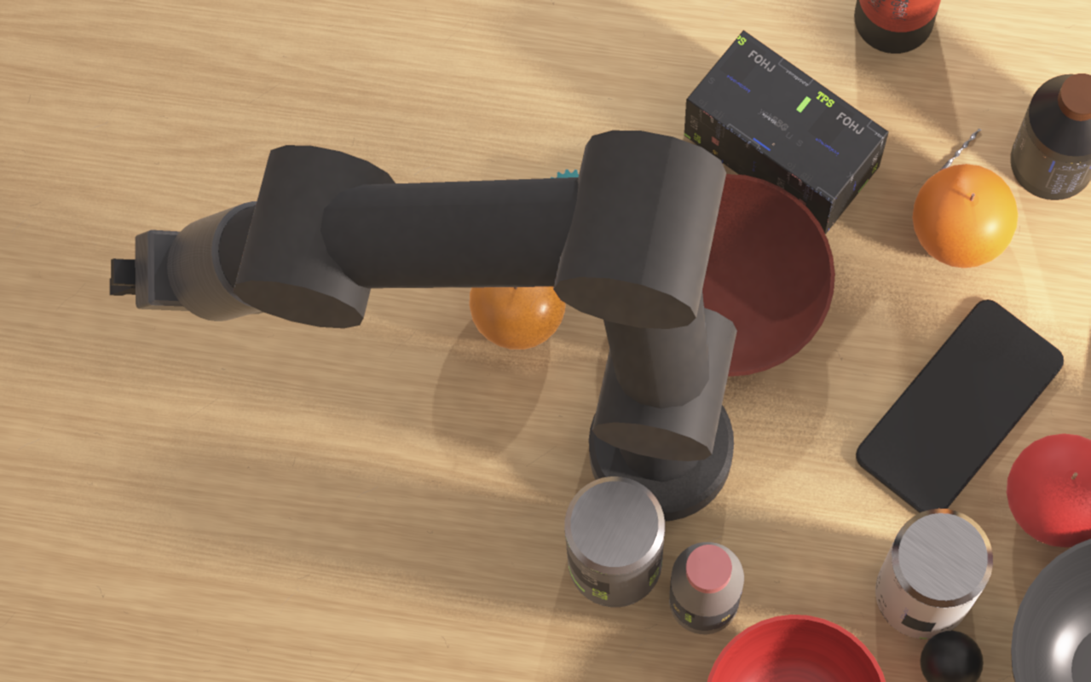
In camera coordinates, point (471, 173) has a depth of 189 cm.
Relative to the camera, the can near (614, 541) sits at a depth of 168 cm.
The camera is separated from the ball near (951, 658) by 173 cm.
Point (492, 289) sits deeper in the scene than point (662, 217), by 46 cm.
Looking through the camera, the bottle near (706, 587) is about 168 cm away.
